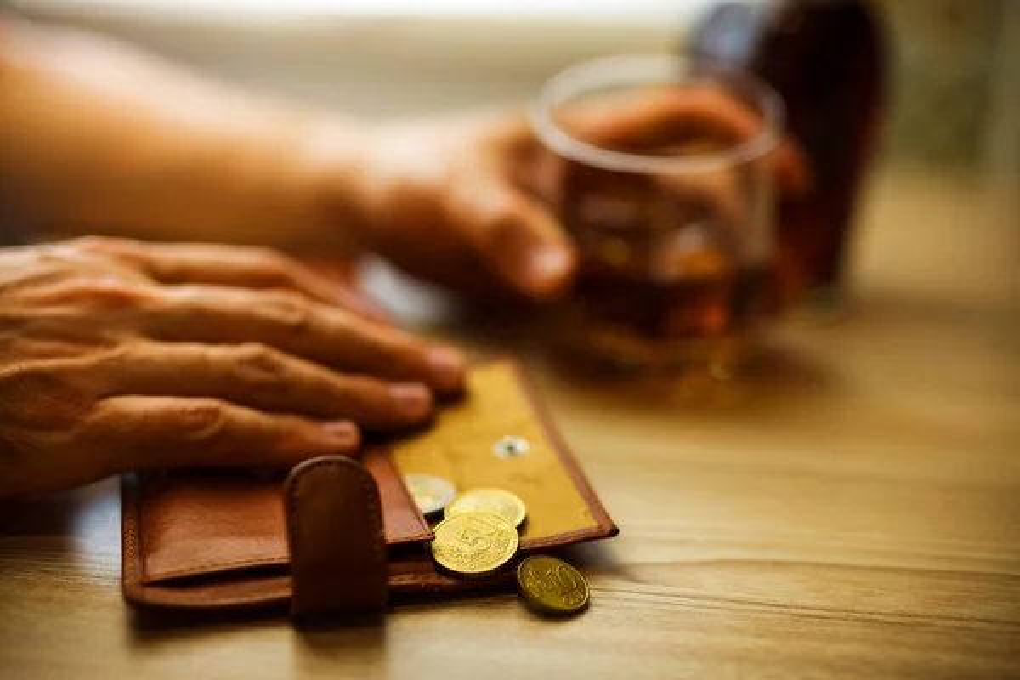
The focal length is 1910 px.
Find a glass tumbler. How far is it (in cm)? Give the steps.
Position in the image: (662, 209)
Edges: (648, 56), (679, 369)
Span in pixels = √((679 - 648)² + (369 - 56)²) = 315 px
Actual span ≈ 10.5 cm
Depth = focal length × actual span / span in pixels = 1910 × 10.5 / 315 = 63.7 cm
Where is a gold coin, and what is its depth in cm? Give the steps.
Position in the image: (475, 543)
Edges: (432, 546), (519, 539)
Span in pixels = √((519 - 432)² + (546 - 539)²) = 87 px
Actual span ≈ 2.4 cm
Depth = focal length × actual span / span in pixels = 1910 × 2.4 / 87 = 52.7 cm
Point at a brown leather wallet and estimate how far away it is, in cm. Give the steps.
Position in the image: (351, 514)
Edges: (123, 568), (575, 463)
Span in pixels = √((575 - 123)² + (568 - 463)²) = 464 px
Actual span ≈ 12.6 cm
Depth = focal length × actual span / span in pixels = 1910 × 12.6 / 464 = 51.9 cm
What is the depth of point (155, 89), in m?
0.704
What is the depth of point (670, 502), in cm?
56.9
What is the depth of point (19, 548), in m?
0.534
